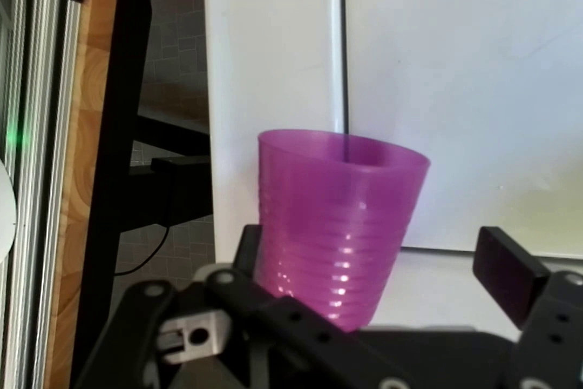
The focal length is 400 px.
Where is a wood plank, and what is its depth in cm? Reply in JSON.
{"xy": [73, 185], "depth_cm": 41.5}
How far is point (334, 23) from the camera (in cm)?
21.0
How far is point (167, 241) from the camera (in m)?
1.422
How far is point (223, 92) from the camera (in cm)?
23.6
